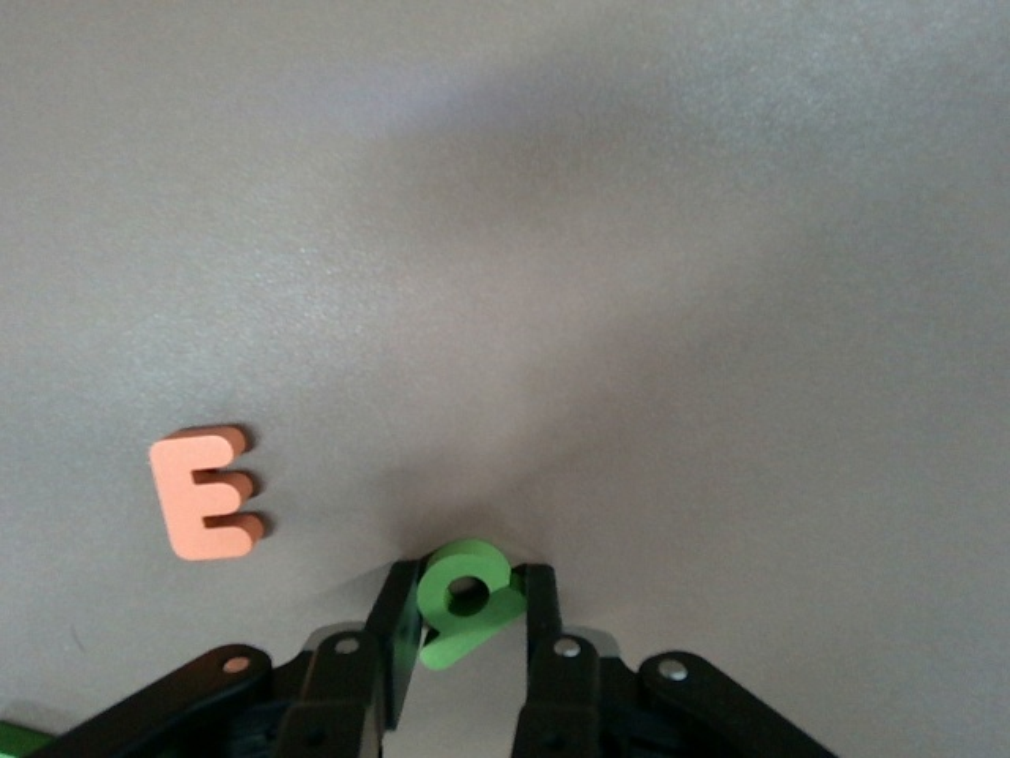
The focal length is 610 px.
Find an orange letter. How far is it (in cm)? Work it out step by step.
Position in the image: (198, 496)
Edge pixels: (193, 430), (220, 558)
Apparent span = √((220 − 193)² + (558 − 430)²) = 131 px
Physical span ≈ 3.3 cm
Depth = focal length × physical span ÷ apparent span = 610 × 3.3 ÷ 131 = 15.4 cm
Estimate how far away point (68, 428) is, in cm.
14.9
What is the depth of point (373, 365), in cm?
14.5
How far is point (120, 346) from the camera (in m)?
0.144
